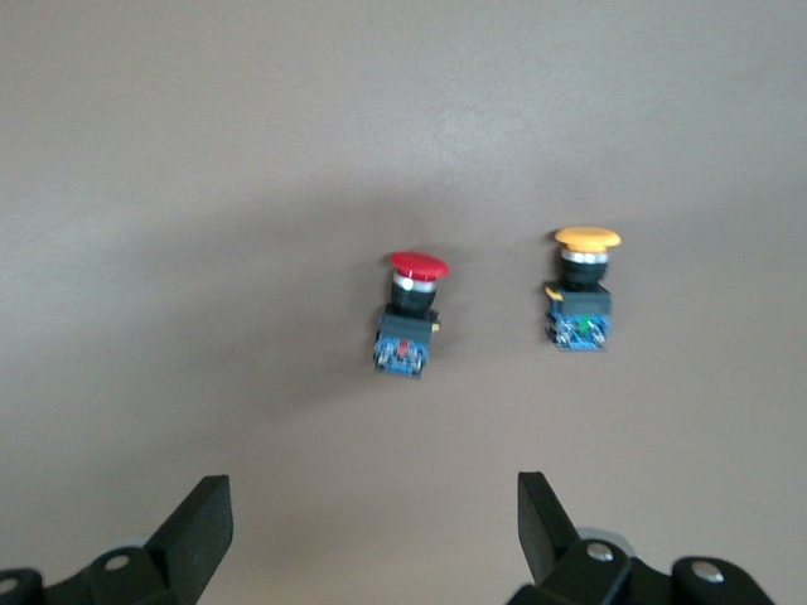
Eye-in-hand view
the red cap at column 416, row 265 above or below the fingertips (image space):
Above.
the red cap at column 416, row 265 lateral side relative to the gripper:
Right.
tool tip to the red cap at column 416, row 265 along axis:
14.9 cm.
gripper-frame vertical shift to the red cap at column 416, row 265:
6.7 cm up.
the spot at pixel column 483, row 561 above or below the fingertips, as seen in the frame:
Below.
